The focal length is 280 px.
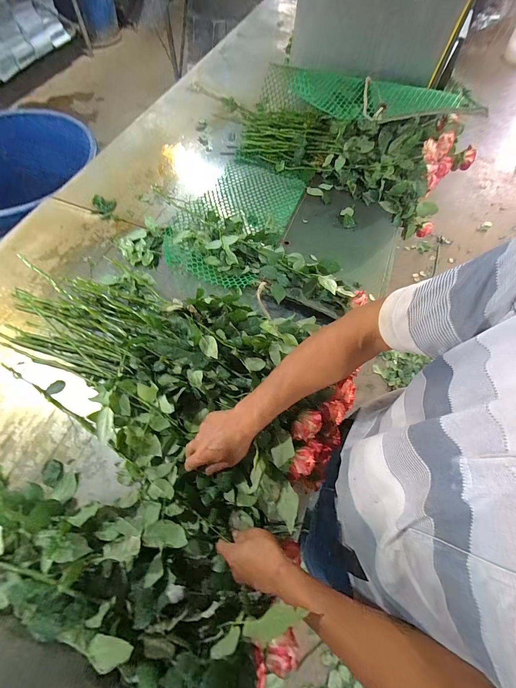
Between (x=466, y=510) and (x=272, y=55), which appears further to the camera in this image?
(x=272, y=55)

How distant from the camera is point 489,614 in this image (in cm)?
19.1

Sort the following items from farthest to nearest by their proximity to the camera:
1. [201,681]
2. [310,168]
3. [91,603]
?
[310,168] → [91,603] → [201,681]

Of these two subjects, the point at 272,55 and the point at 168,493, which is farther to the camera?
the point at 272,55

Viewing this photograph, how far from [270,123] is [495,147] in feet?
6.278

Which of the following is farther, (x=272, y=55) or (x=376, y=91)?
(x=272, y=55)

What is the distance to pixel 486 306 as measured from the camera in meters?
0.242

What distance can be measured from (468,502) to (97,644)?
46.3 centimetres

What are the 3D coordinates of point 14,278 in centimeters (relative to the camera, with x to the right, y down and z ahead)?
(-61.4, -16.6, 69.9)

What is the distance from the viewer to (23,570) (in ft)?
1.369

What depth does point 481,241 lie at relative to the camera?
1.727 meters

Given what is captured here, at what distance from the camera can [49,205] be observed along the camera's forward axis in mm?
811

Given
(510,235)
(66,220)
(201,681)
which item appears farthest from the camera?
(510,235)

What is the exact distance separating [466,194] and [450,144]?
4.492 ft

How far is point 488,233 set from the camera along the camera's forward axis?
1728 mm

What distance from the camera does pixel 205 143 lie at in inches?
39.05

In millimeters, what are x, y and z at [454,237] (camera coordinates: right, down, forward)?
(1214, -655, 1712)

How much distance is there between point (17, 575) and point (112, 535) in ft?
0.420

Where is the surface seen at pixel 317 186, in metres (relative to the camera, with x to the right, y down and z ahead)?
(0.199, -0.525, 0.923)

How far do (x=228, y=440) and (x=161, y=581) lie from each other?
0.216 meters

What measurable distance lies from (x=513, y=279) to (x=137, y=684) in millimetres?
612

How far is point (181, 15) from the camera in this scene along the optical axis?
1790 mm

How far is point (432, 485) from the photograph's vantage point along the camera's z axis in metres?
0.259
